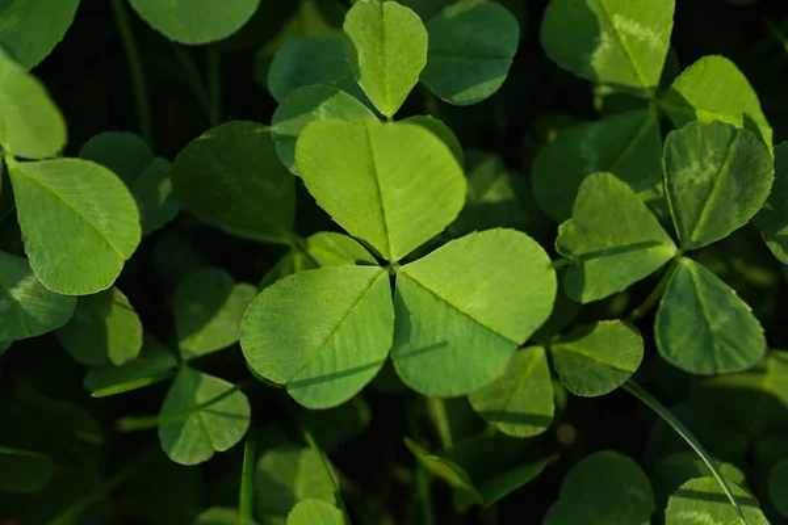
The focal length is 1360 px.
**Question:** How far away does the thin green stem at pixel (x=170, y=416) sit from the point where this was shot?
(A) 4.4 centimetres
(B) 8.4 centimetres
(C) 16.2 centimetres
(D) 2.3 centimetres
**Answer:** C

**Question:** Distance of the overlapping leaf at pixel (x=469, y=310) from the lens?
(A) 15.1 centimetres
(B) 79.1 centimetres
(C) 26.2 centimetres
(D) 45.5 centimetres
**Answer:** A

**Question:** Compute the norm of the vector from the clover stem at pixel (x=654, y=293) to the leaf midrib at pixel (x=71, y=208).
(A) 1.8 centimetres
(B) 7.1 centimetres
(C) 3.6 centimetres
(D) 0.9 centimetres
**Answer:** B

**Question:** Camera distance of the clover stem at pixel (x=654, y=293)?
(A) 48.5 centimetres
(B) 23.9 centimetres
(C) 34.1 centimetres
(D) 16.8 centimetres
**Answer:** D

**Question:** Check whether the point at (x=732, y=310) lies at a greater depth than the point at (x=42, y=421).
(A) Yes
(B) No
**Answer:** B

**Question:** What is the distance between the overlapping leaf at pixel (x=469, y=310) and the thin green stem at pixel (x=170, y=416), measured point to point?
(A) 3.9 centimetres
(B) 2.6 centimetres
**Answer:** A

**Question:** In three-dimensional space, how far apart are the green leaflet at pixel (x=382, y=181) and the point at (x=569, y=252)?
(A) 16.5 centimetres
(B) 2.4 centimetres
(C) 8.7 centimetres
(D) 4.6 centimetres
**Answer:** B

